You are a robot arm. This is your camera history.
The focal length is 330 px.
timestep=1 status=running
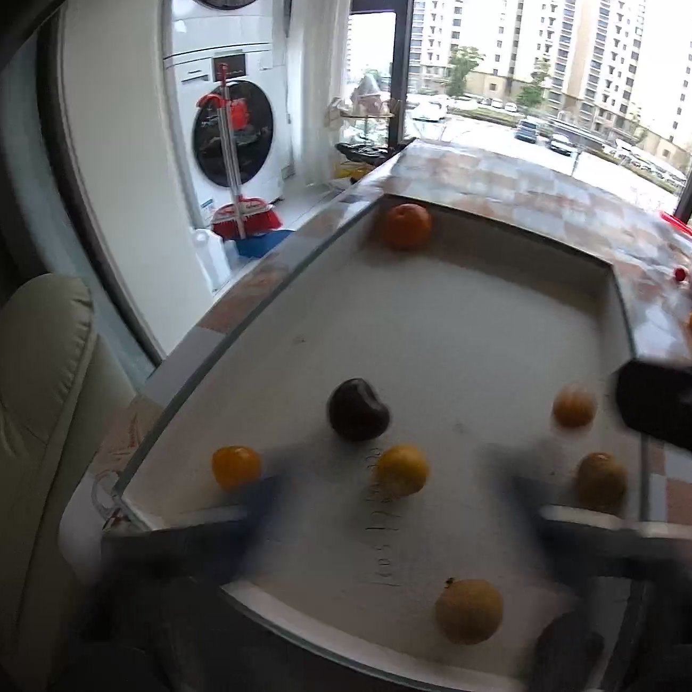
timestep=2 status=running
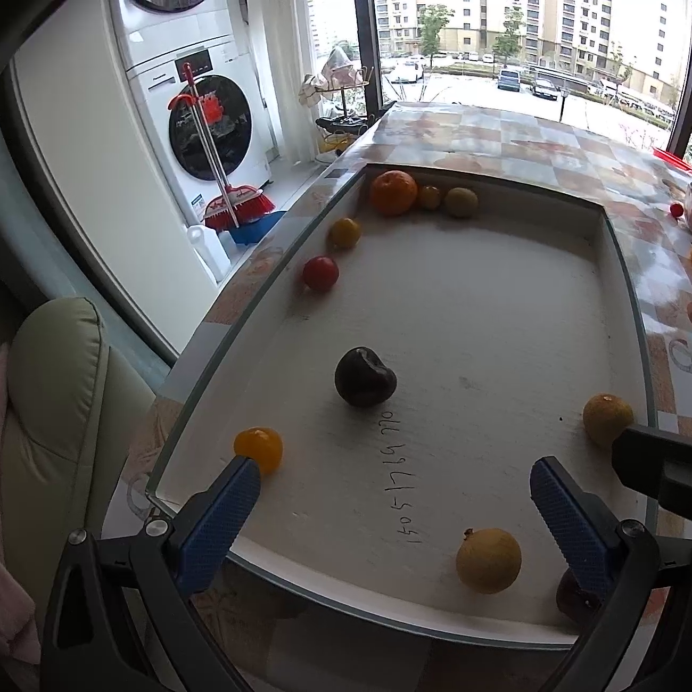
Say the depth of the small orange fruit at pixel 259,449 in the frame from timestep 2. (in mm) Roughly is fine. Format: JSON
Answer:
{"answer_mm": 131}
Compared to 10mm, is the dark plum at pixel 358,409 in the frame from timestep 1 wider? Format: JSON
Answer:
{"answer": true}
